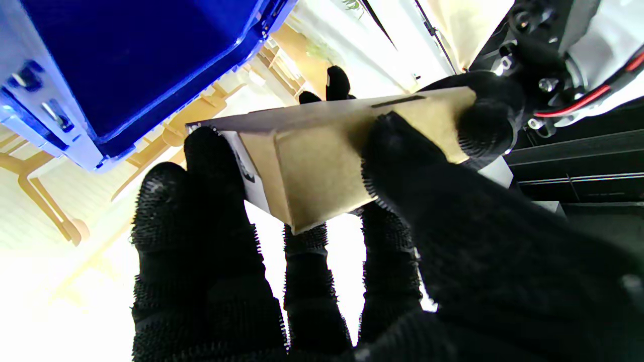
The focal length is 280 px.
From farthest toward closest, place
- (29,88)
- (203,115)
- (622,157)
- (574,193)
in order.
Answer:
(574,193) > (622,157) > (203,115) > (29,88)

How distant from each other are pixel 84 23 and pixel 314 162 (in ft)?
0.852

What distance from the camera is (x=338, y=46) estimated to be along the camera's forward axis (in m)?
1.081

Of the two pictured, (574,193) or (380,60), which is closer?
(380,60)

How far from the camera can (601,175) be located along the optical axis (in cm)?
209.7

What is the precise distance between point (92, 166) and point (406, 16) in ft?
7.482

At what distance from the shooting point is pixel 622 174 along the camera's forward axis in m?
2.005

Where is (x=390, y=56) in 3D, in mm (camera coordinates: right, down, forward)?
(337, -572, 1226)

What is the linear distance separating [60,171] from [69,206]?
0.070 m

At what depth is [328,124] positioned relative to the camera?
83mm

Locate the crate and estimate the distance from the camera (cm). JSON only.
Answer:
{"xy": [126, 65], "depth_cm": 22.8}

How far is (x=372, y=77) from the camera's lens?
112.8 cm

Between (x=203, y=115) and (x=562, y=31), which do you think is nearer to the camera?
(x=562, y=31)

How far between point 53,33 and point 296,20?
3.089 ft

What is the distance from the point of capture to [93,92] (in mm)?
214

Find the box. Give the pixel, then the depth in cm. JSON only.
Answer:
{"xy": [322, 166], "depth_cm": 8.3}

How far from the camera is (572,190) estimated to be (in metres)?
2.238

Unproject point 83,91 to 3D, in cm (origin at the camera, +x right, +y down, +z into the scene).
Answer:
(-18.0, -7.2, 21.1)

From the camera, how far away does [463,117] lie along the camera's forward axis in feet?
0.439
